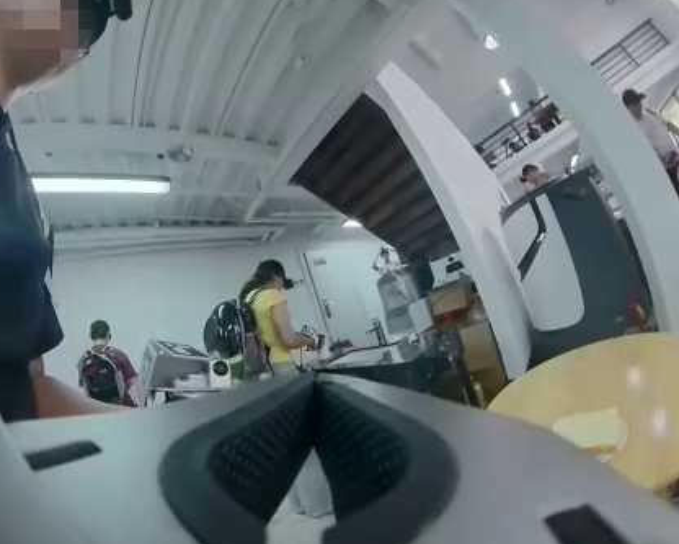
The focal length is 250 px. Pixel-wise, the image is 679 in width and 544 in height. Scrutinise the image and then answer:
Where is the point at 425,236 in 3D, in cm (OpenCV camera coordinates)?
(104.4, -42.5, 292.3)

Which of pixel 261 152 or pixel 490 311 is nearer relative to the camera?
pixel 490 311

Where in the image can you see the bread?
[593, 430]

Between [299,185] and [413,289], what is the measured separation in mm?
1649

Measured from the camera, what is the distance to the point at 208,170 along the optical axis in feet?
6.752

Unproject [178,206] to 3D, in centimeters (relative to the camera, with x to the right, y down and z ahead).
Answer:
(-182.4, -72.7, 240.0)

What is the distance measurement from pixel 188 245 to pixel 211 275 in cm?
49.8

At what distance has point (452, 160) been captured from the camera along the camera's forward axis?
1.801 m

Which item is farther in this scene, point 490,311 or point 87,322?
point 87,322

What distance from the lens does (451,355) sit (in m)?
1.182

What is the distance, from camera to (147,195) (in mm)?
2011

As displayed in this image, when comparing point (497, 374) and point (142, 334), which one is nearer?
point (497, 374)

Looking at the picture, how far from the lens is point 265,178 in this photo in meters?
2.414

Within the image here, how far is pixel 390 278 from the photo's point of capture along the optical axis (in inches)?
107.06

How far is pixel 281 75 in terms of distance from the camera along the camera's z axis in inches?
56.75

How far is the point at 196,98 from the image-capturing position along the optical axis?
133.8 centimetres

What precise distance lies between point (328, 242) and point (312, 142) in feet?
8.087

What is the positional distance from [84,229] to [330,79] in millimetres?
3007
